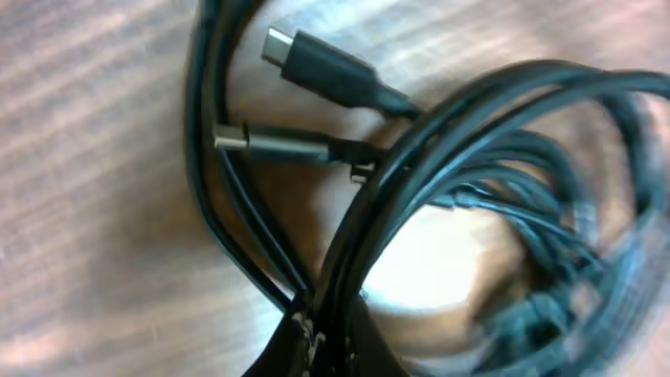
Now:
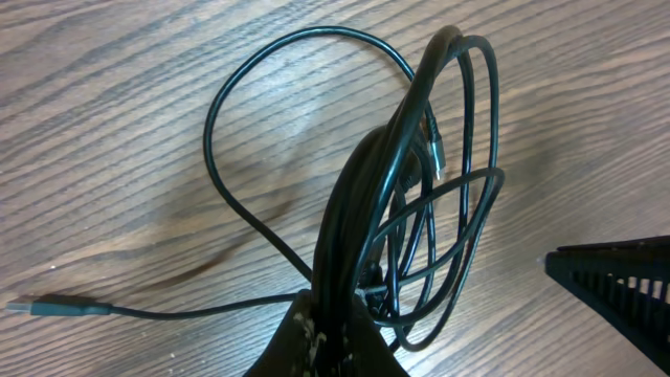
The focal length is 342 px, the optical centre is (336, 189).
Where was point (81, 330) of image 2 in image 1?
out of view
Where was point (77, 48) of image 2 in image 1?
out of view
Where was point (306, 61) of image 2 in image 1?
out of view
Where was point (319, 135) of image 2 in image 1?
hidden
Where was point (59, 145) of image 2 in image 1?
out of view
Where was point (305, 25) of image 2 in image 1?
out of view
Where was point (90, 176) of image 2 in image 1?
out of view
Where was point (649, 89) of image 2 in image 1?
out of view
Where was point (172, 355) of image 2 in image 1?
out of view
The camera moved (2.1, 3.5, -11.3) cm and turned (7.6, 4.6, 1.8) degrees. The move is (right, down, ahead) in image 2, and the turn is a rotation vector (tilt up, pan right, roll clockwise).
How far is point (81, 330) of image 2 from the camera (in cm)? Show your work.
In image 1: out of view, so can't triangulate
Estimated depth ≈ 20.3 cm
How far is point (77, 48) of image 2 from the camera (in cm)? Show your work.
In image 1: out of view, so can't triangulate
Estimated depth ≈ 18.3 cm
